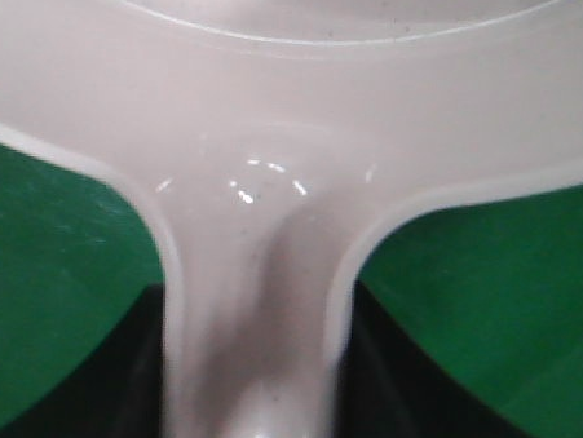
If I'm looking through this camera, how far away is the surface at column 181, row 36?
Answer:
approximately 0.150 m
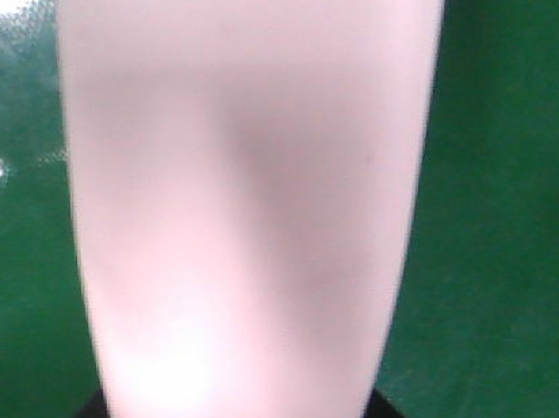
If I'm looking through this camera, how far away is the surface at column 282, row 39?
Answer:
approximately 0.071 m
